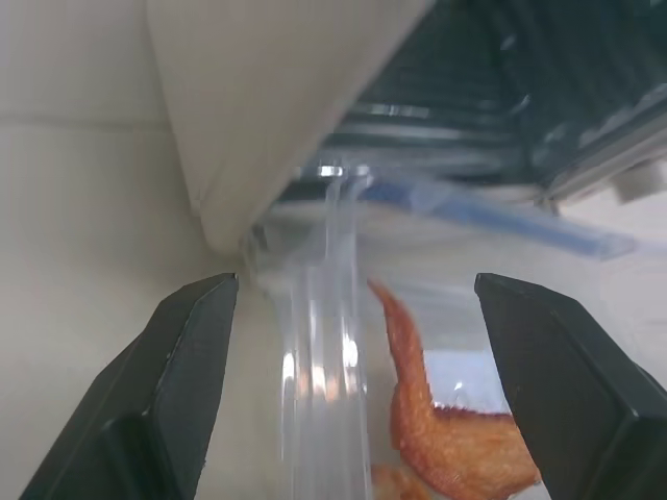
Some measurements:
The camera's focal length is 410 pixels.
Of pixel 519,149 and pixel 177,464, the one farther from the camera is pixel 519,149.
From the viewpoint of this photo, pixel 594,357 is 0.062 meters away.
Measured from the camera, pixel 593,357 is 0.062 meters away.
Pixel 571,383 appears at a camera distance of 0.064 meters.
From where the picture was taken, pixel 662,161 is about 0.258 meters away.
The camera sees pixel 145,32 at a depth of 0.203 meters.
